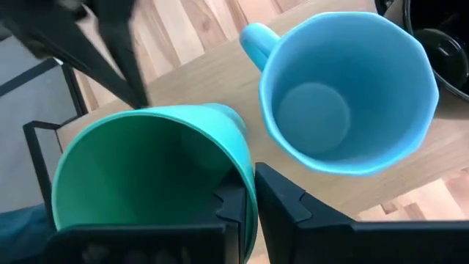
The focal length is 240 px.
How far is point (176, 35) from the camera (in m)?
0.41
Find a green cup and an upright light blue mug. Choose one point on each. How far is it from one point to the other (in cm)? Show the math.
Green cup: pixel (146, 169), depth ~ 14.3 cm
Upright light blue mug: pixel (344, 95), depth ~ 19.7 cm
Difference across the image ~ 15.3 cm
Depth difference = 19.7 - 14.3 = 5.4 cm
Total distance = sqrt(difference across the image**2 + depth difference**2) = sqrt(15.3**2 + 5.4**2) = 16.2 cm
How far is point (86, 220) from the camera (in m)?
0.10
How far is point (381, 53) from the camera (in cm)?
13.4
